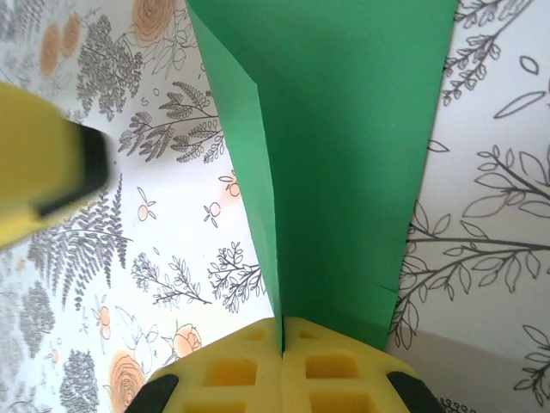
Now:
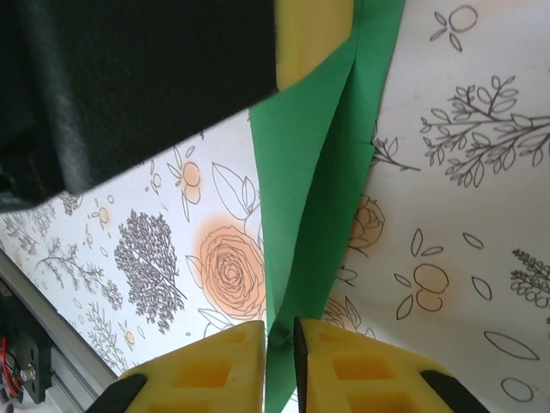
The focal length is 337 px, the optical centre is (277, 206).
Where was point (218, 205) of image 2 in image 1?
[120, 339]
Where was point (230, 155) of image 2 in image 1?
[124, 299]
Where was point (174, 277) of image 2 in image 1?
[97, 406]
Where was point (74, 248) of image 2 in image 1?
[33, 389]
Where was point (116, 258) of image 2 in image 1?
[60, 395]
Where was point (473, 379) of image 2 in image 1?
out of view
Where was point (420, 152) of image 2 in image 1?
[210, 291]
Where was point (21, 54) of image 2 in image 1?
out of view
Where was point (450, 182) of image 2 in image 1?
[226, 310]
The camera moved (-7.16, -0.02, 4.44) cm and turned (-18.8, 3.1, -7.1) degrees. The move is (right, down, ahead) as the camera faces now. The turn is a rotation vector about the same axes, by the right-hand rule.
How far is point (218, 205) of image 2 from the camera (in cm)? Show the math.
Match in image 1: (120, 339)
Lens distortion: small
With the camera's turn undone = (120, 339) rotated by (18.8, -3.1, 7.1) degrees = (100, 204)
Parallax in x = 100 - 218 = -118 px
Pixels from centre = 100 - 277 = -177 px
Depth = (focal length * move right - pixels from centre * move ahead) / parallax = (337 * (-7.16) - (-177) * 4.44) / (-118) = (-2412.92 - (-785.88)) / (-118) = -1627.04 / (-118) = 13.8 cm
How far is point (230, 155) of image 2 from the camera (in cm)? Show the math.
Match in image 1: (124, 299)
Lens distortion: small
With the camera's turn undone = (124, 299) rotated by (18.8, -3.1, 7.1) degrees = (102, 167)
Parallax in x = 102 - 230 = -128 px
Pixels from centre = 102 - 277 = -175 px
Depth = (focal length * move right - pixels from centre * move ahead) / parallax = (337 * (-7.16) - (-175) * 4.44) / (-128) = (-2412.92 - (-777)) / (-128) = -1635.92 / (-128) = 12.8 cm
